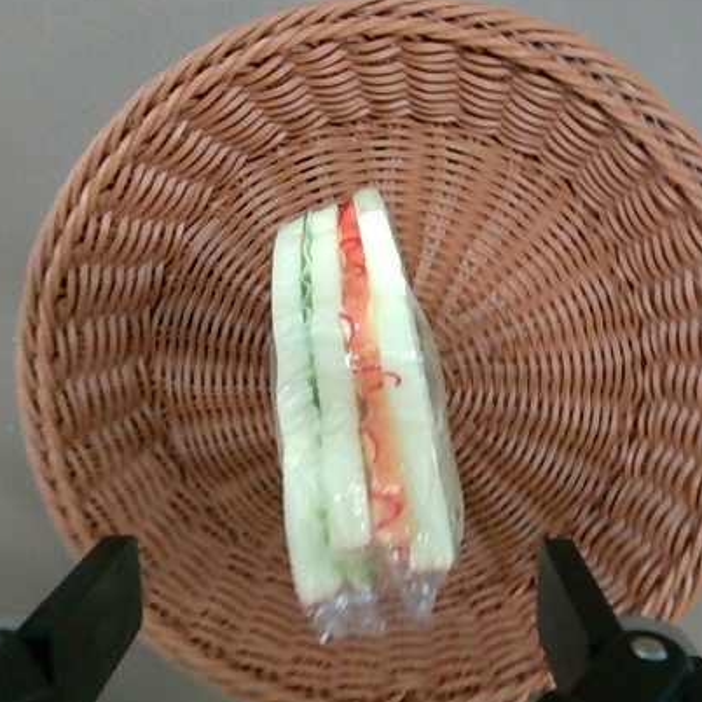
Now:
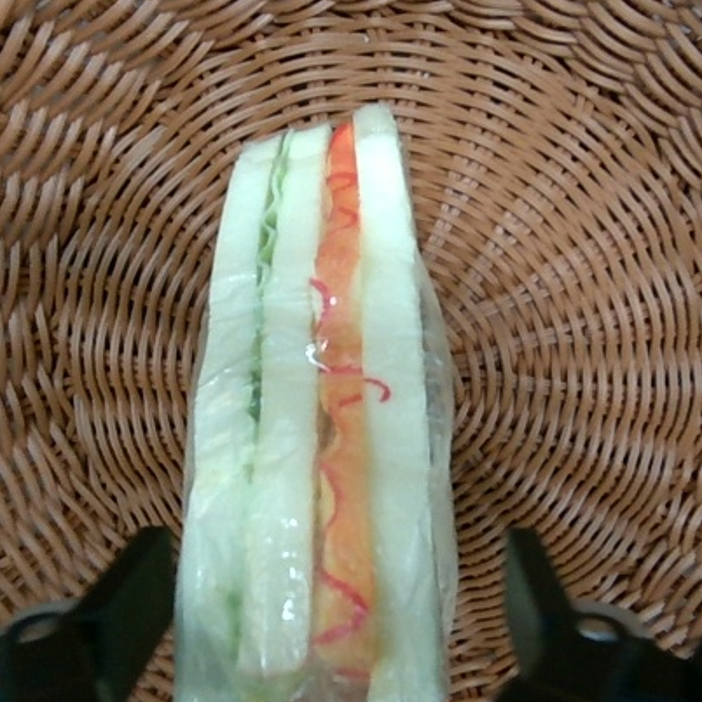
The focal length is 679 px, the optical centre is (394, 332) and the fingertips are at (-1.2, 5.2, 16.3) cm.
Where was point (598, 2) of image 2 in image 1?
[511, 103]
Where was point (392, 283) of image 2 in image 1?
[393, 310]
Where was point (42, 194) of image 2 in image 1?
[138, 277]
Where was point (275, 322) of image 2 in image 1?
[320, 344]
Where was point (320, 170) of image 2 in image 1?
[335, 238]
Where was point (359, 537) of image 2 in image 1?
[392, 466]
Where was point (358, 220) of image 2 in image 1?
[366, 270]
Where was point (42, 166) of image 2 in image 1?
[138, 258]
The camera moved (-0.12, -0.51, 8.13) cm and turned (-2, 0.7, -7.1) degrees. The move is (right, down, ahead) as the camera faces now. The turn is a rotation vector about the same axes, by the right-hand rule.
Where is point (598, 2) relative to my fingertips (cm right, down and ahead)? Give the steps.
Same point in image 1: (511, 103)
Lens distortion: small
Without the rotation = (511, 103) rotated by (2, -0.7, 7.1) degrees = (533, 93)
Disparity in y = 93 − 2 = 91 px
Pixels from centre = 93 − 332 = -239 px
Depth = (focal length × move down − pixels from centre × move ahead) ÷ disparity = (679 × (-0.51) − (-239) × 8.13) ÷ 91 = (-346.29 − (-1943.07)) ÷ 91 = 1596.78 ÷ 91 = 17.5 cm
Right of the camera = (x − centre x) × depth ÷ focal length = (598 − 394) × 17.5 ÷ 679 = 5.3 cm
Down from the camera = (y − centre y) × depth ÷ focal length = (2 − 332) × 17.5 ÷ 679 = -8.5 cm
From the fingertips = (right, down, depth) − fingertips = (5.3, -8.5, 17.5) − (-1.2, 5.2, 16.3) = (6.5, -13.7, 1.2) cm
If I closed now, would that point be between the fingertips? no
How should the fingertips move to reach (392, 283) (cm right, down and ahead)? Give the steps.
Same point in image 1: (393, 310)
Lens distortion: small
Without the rotation = (393, 310) rotated by (2, -0.7, 7.1) degrees = (389, 286)
Disparity in x = 389 − 392 = -3 px, too small to triangulate
Estimated depth ≈ 15.0 cm
Right of the camera = (x − centre x) × depth ÷ focal length = (392 − 394) × 15.0 ÷ 679 = 0.0 cm
Down from the camera = (y − centre y) × depth ÷ focal length = (283 − 332) × 15.0 ÷ 679 = -1.1 cm
From the fingertips = (right, down, depth) − fingertips = (0.0, -1.1, 15.0) − (-1.2, 5.2, 16.3) = (1.2, -6.3, -1.3) cm
If I closed now, would that point be between the fingertips? no
